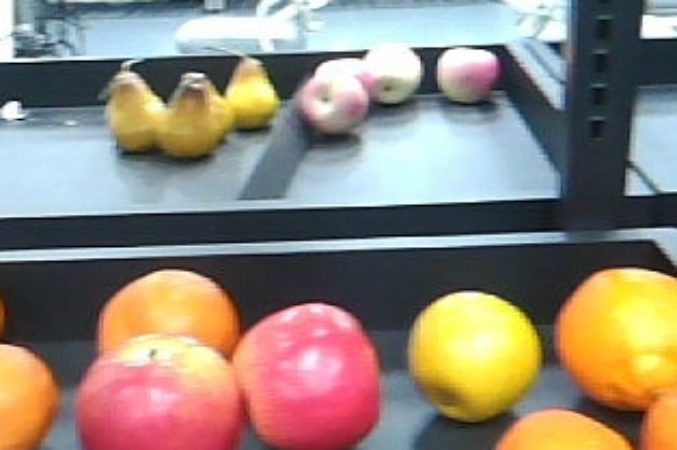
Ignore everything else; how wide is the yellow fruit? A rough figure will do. about 8 cm
